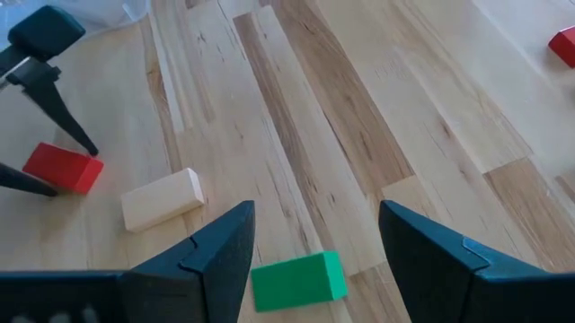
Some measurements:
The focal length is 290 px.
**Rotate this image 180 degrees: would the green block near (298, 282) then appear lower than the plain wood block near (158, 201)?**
no

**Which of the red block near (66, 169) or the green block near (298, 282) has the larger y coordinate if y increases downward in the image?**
the green block

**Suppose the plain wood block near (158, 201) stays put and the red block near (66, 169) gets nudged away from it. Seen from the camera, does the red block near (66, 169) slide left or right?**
left

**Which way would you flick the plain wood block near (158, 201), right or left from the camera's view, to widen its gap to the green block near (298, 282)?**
left

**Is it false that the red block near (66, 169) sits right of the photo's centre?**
yes

